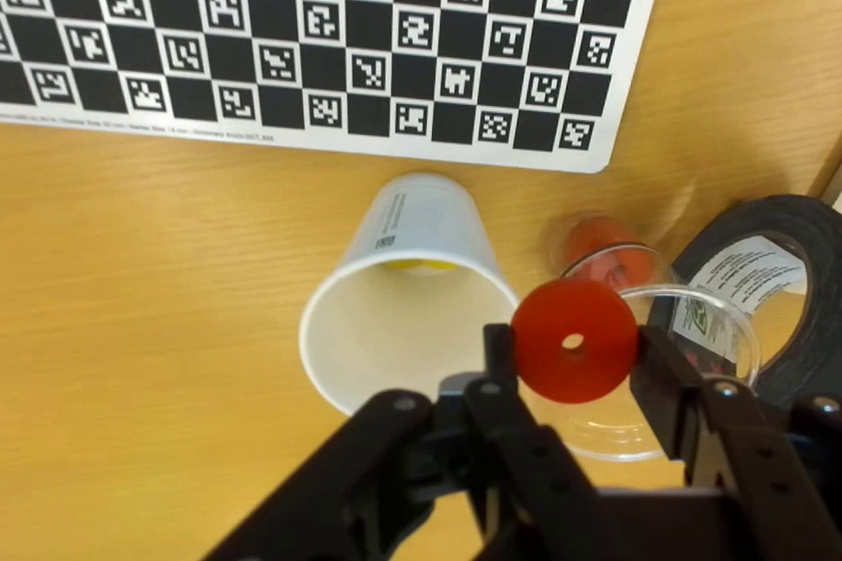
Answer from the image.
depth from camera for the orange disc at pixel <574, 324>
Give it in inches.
6.2 inches
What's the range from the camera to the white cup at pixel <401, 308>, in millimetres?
299 millimetres
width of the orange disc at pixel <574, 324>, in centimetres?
3.4 centimetres
